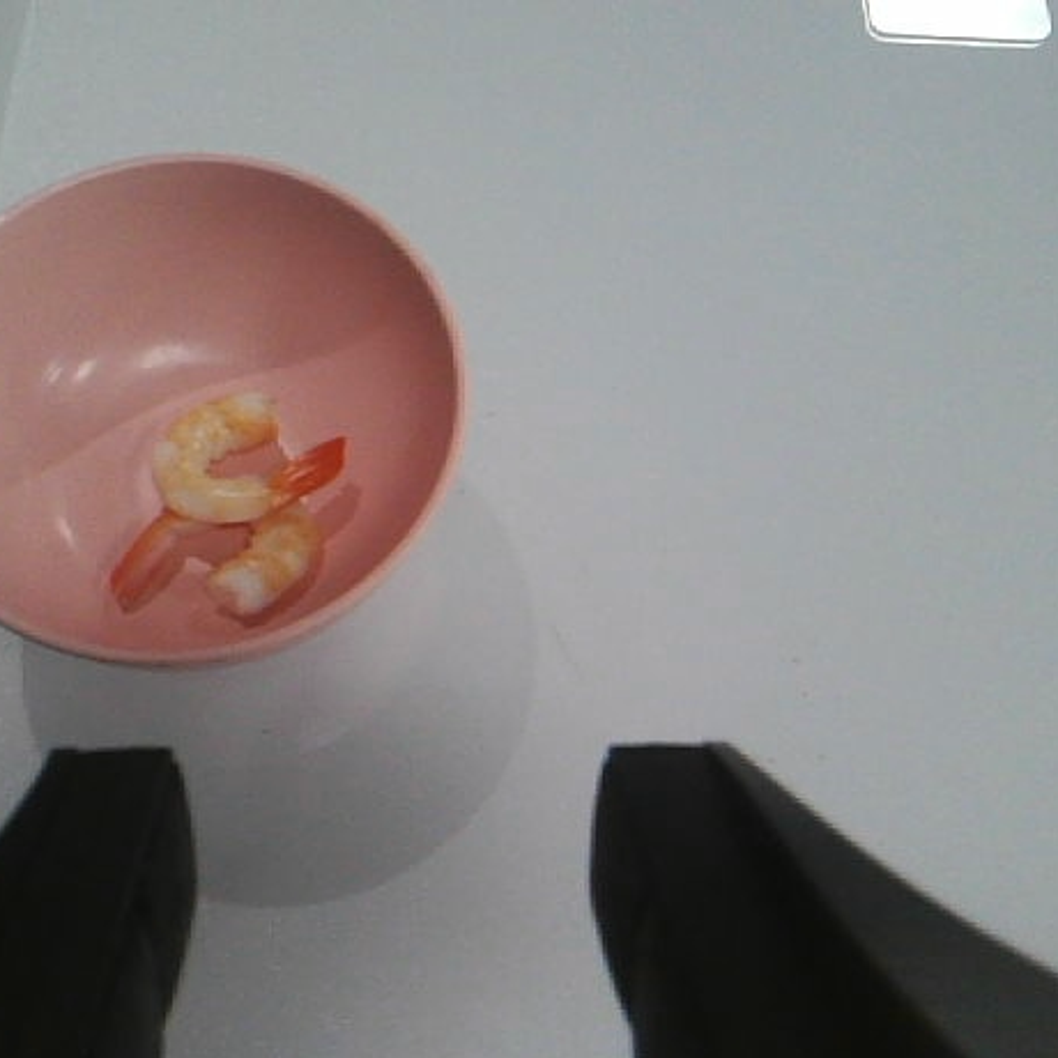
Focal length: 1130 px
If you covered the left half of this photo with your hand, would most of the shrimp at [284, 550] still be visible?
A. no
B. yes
A
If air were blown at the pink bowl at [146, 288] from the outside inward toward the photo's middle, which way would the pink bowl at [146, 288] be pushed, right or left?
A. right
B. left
A
